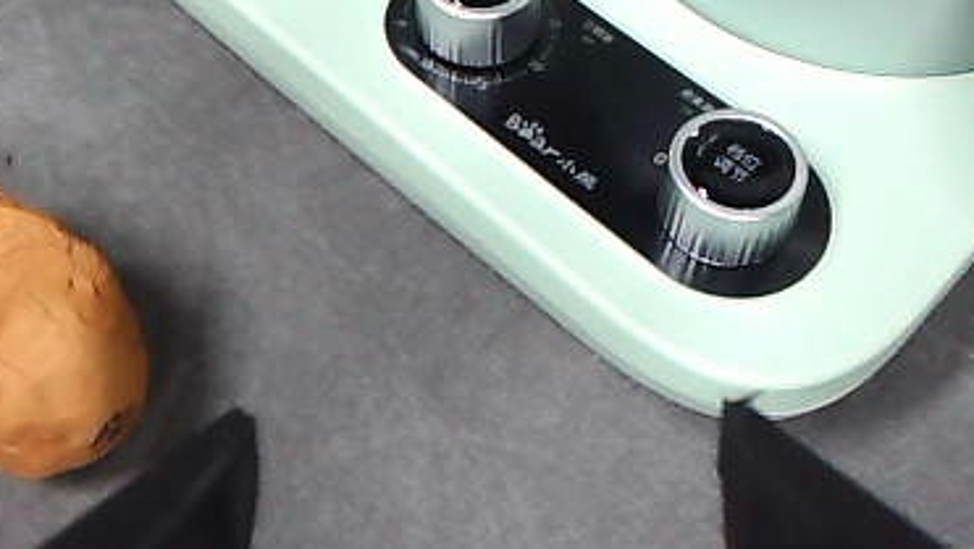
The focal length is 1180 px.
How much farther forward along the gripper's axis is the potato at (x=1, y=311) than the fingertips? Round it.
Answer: In the pointing direction, the distance still to close between the jaws and the potato at (x=1, y=311) is 15 cm.
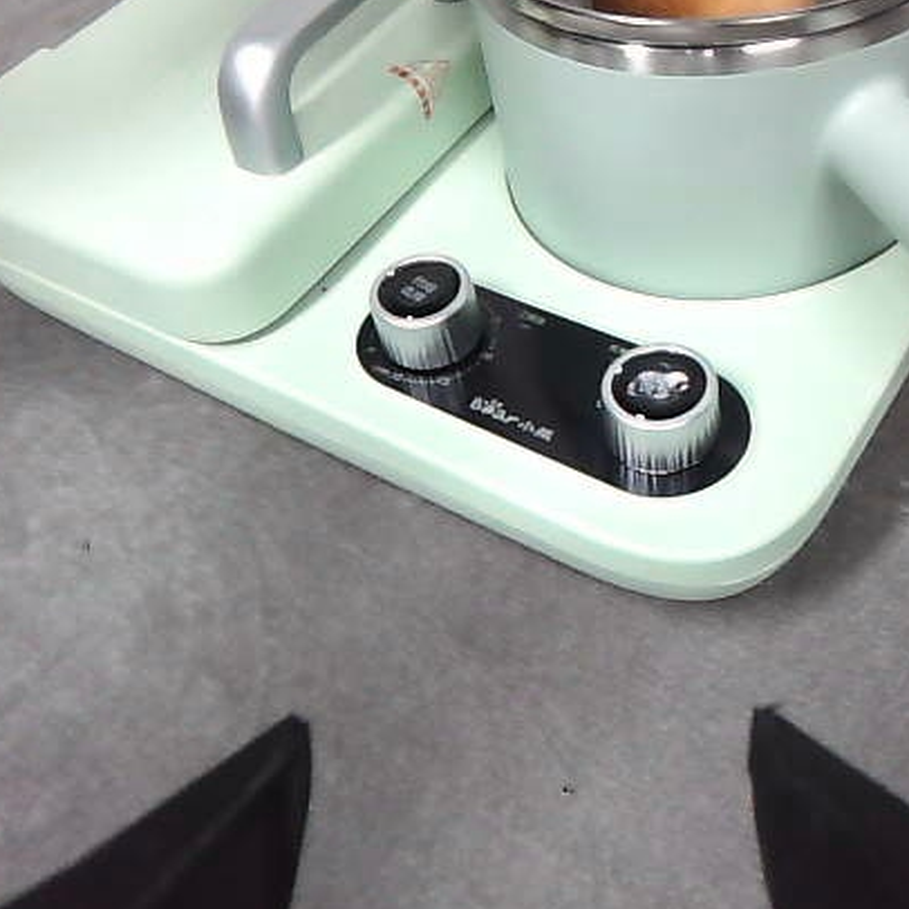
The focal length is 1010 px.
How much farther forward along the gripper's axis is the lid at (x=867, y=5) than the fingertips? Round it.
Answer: In the pointing direction, the distance still to close between the jaws and the lid at (x=867, y=5) is 17 cm.
